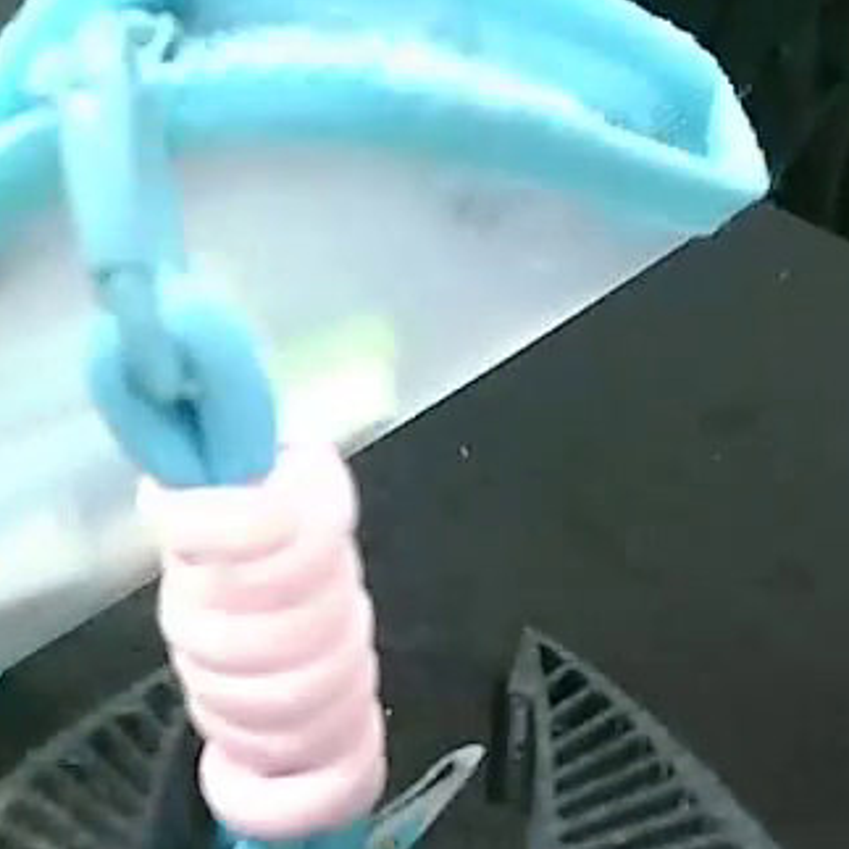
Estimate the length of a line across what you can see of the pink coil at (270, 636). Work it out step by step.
True span ≈ 3.3 cm
Endpoints: (246, 487), (302, 834)
Span in the image = √((302 − 246)² + (834 − 487)²) = 351 px
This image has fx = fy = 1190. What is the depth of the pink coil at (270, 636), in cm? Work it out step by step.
Distance = focal length × true span ÷ span in the image = 1190 × 3.3 ÷ 351 = 11.2 cm
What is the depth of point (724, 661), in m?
0.31
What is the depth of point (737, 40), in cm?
64.5
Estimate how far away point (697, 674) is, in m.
0.30
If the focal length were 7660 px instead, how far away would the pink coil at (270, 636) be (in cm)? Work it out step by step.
Distance = focal length × true span ÷ span in the image = 7660 × 3.3 ÷ 351 = 72.0 cm
